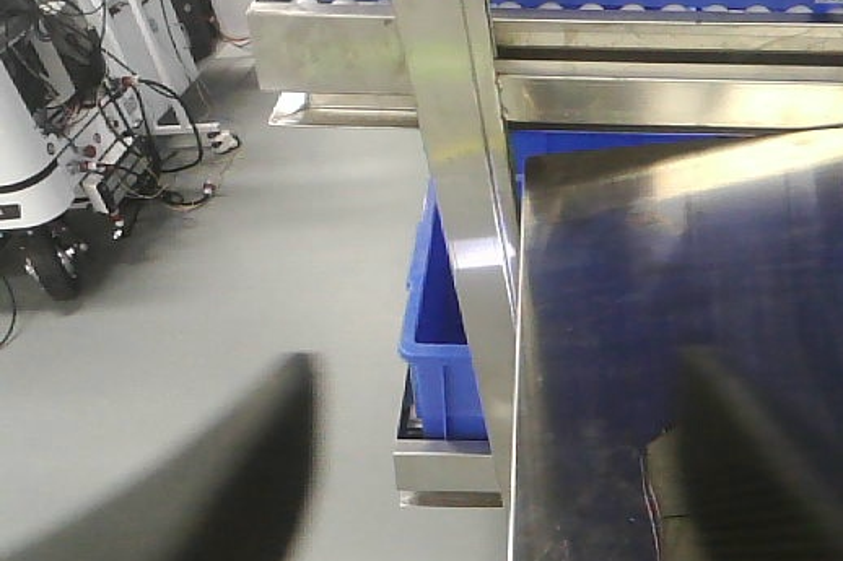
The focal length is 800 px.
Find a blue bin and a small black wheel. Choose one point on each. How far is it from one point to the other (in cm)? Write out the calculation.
Blue bin: at (435, 350), depth ≈ 87.1 cm
Small black wheel: at (49, 262), depth ≈ 179.5 cm
Offset in the image plane ≈ 92.5 cm
Depth offset = 179.5 - 87.1 = 92.4 cm
Total distance = √(offset in the image plane² + depth offset²) = √(92.5² + 92.4²) = 130.7 cm
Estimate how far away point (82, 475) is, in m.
1.441
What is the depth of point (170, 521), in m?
0.076
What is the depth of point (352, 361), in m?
1.588
